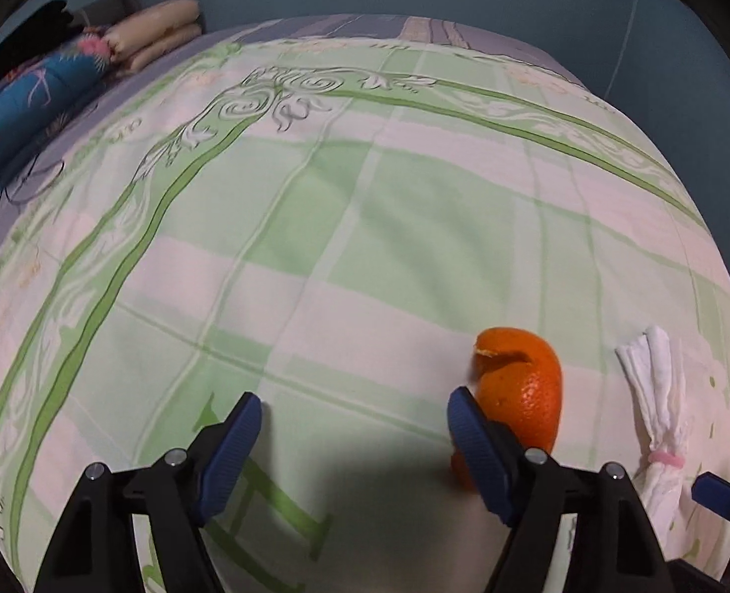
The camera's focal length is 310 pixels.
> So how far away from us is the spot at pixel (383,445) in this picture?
11.0 cm
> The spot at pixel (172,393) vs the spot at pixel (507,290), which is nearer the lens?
the spot at pixel (172,393)
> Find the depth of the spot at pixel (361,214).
17.7 cm
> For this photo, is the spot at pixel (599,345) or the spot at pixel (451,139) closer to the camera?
the spot at pixel (599,345)
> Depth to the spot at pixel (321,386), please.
12.3 cm
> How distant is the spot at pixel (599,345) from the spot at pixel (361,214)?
16.0 cm
